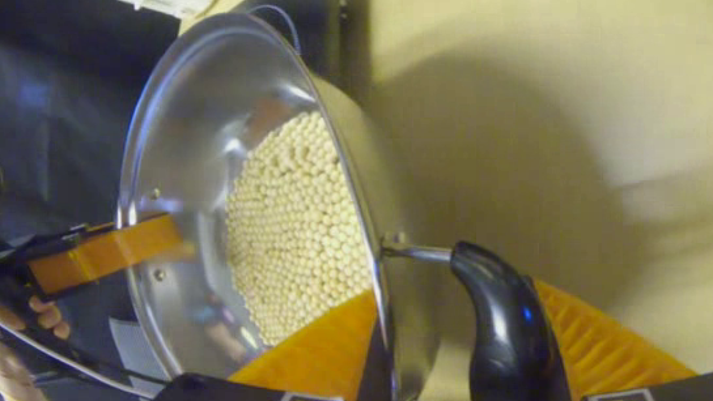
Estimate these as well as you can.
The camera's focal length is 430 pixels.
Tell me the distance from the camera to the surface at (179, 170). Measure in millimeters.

about 309 millimeters

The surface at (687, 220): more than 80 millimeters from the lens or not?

yes

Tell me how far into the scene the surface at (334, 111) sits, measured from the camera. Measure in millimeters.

about 139 millimeters

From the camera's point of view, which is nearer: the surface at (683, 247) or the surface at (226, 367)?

the surface at (683, 247)

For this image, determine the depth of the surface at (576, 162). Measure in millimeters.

about 240 millimeters

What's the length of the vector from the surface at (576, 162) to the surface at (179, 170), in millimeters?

about 286 millimeters

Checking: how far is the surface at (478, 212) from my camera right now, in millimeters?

about 296 millimeters

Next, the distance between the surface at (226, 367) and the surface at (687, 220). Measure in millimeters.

about 330 millimeters

